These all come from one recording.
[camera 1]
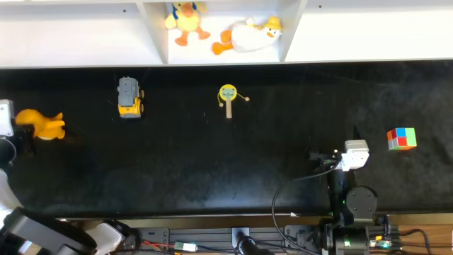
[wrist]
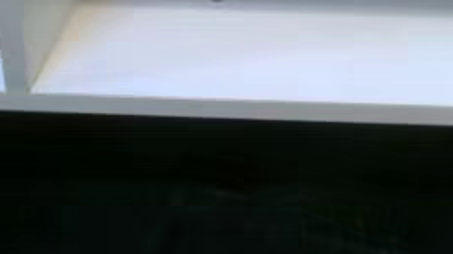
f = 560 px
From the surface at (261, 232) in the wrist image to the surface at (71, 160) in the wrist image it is 14.5 cm.
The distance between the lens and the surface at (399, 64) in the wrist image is 36.7 cm.
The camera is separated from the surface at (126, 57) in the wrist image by 34.9 cm.
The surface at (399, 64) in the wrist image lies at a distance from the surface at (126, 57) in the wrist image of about 17.5 cm.
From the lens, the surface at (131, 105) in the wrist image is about 31.0 cm away.
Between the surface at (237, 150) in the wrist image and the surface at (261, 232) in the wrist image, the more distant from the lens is the surface at (237, 150) in the wrist image.
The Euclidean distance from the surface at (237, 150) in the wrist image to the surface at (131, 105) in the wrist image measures 13.0 cm.
